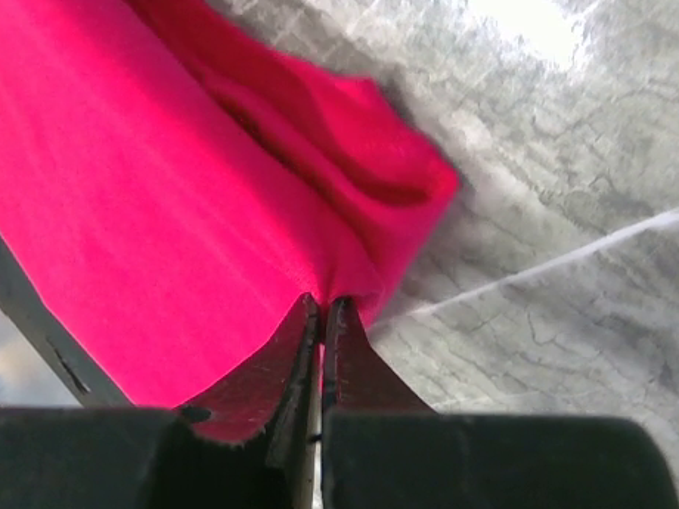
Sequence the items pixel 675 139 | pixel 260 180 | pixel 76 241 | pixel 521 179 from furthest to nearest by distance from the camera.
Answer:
pixel 76 241, pixel 260 180, pixel 521 179, pixel 675 139

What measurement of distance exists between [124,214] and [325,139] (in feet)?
0.403

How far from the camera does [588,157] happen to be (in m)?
0.128

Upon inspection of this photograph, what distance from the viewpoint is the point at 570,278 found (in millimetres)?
145

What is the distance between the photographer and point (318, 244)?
154 mm

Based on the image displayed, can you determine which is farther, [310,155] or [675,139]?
[310,155]

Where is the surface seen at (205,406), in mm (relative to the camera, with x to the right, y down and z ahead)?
(-18, 21, 80)

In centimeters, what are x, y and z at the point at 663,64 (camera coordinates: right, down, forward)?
(6.3, -3.7, 11.0)

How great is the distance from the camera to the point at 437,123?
149 mm

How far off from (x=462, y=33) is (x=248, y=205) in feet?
0.239

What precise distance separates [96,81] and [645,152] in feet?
0.510

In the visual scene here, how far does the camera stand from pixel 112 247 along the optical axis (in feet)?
0.880

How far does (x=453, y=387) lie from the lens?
19.2cm

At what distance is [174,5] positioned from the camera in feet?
0.597

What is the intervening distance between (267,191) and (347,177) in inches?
0.89

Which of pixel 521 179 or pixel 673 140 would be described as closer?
pixel 673 140

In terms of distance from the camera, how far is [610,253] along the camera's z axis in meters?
0.135
